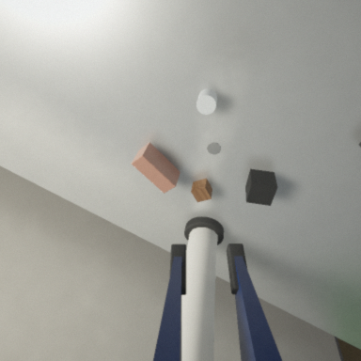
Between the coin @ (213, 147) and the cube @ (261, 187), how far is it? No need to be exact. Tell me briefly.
Best guess: 10 cm.

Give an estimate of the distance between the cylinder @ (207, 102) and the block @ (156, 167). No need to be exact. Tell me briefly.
Roughly 14 cm in a straight line.

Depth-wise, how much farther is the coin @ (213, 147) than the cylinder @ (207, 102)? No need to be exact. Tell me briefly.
I'd say 7 cm.

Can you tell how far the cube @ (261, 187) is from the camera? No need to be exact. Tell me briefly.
About 39 cm from the camera.

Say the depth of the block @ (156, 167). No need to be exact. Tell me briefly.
The camera is 40 cm from the block @ (156, 167).

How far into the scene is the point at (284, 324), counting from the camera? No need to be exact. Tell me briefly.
Close to 86 cm.

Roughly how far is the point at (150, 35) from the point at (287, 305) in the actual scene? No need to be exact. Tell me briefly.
Looks like 78 cm.

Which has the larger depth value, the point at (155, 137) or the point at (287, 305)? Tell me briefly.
The farther one is the point at (287, 305).

